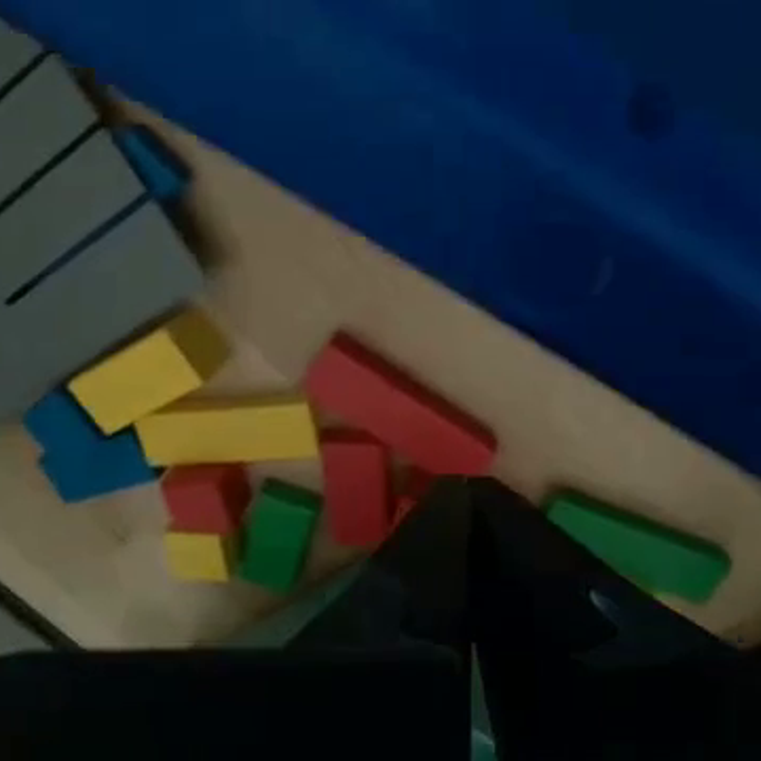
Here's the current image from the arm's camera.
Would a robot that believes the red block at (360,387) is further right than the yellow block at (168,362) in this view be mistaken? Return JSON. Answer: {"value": "no"}
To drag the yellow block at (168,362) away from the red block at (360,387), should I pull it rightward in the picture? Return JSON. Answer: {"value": "no"}
